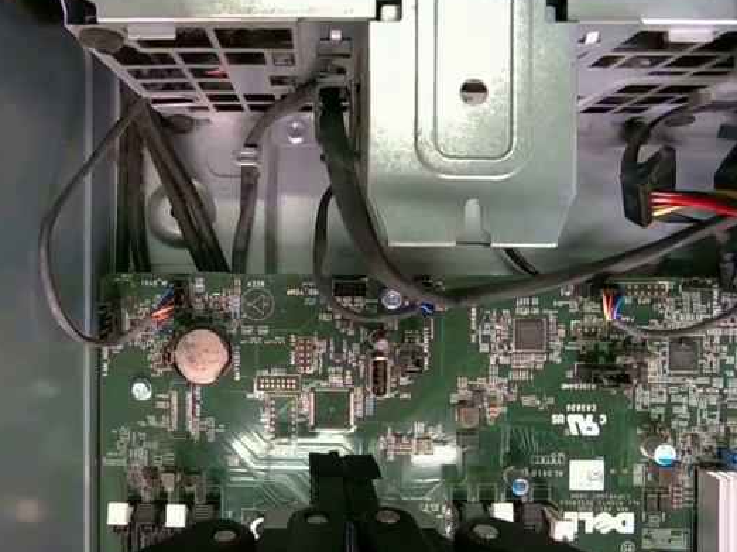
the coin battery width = 2.2 cm
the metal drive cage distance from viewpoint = 12.9 cm
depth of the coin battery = 20.5 cm
